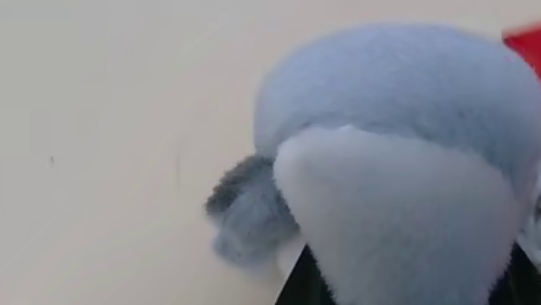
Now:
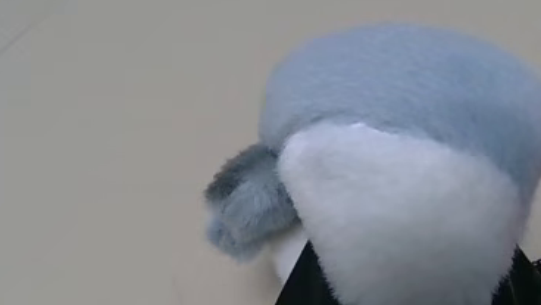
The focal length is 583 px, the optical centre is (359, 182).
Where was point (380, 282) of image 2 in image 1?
moved
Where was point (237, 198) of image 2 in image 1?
moved
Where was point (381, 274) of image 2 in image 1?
moved
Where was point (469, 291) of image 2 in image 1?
moved
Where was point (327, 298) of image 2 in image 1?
on the gripper
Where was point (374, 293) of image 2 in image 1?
moved
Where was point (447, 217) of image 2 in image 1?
moved
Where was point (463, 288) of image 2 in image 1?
moved
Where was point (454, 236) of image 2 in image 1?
moved
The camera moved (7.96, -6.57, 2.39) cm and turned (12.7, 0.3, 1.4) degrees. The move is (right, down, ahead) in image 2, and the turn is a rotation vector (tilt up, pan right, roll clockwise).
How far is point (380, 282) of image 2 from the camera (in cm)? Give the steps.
In image 1: it moved, so can't triangulate
Depth ≈ 8.4 cm
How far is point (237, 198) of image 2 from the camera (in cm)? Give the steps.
In image 1: it moved, so can't triangulate
Depth ≈ 11.2 cm
